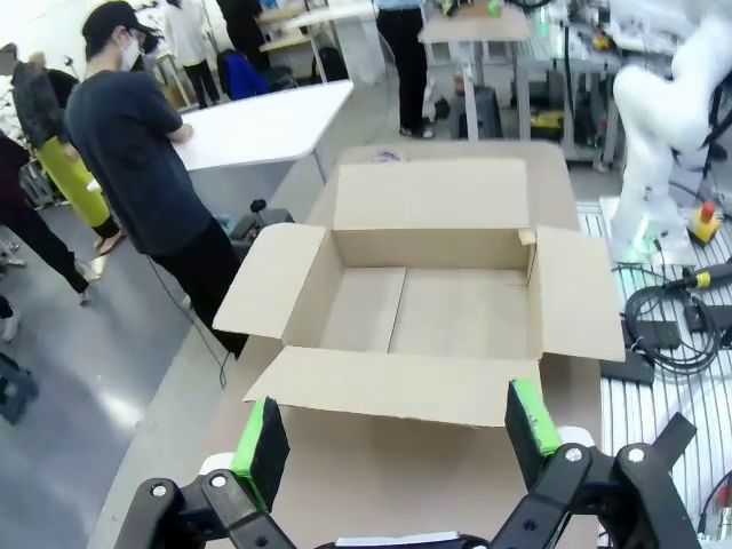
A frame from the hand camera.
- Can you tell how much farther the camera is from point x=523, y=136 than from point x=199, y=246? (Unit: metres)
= 0.972
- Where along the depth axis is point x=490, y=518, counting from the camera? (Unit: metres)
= 0.445
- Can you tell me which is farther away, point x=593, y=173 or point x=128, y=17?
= point x=593, y=173
